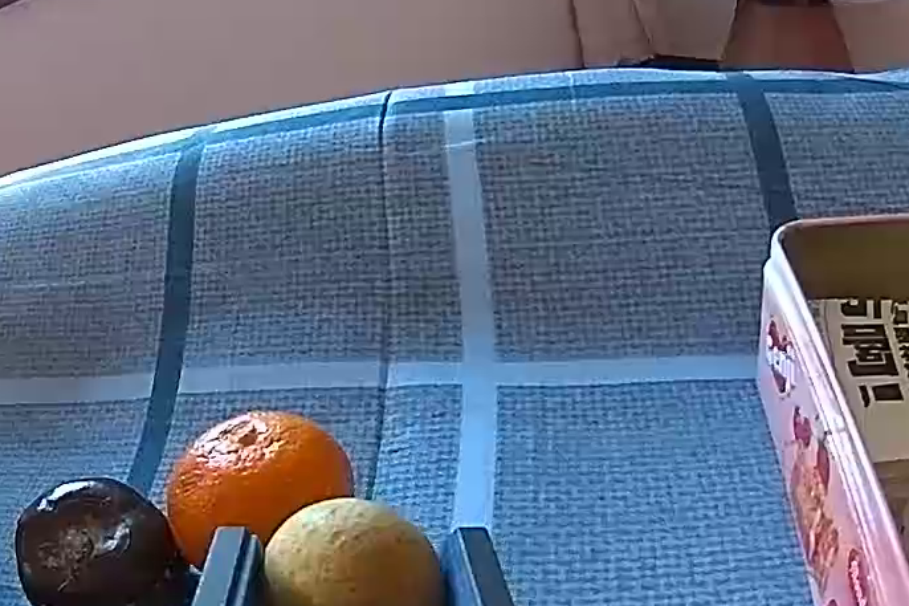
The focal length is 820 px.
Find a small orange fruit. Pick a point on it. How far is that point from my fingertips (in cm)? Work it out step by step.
Where the fingertips would meet: pixel (349, 566), depth ≈ 12.9 cm
Small orange fruit: pixel (256, 467), depth ≈ 19.2 cm
Forward = object depth - fingertip depth = 19.2 - 12.9 = 6.3 cm
Right of the fingertips ≈ -2.2 cm
Down from the fingertips ≈ -0.7 cm
Total distance = √(forward² + right² + down²) = √(6.3² + (-2.2)² + (-0.7)²) = 6.7 cm
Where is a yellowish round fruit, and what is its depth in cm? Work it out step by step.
Position in the image: (351, 574)
Opposite edges: (267, 584), (443, 584)
Size in pixels = 443 - 267 = 176 px
Real size ≈ 2.4 cm
Depth = focal length × real size / size in pixels = 820 × 2.4 / 176 = 11.2 cm
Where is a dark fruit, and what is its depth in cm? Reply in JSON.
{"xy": [102, 562], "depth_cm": 19.1}
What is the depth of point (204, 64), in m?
1.323
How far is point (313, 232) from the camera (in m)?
0.281
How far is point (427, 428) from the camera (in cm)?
23.2
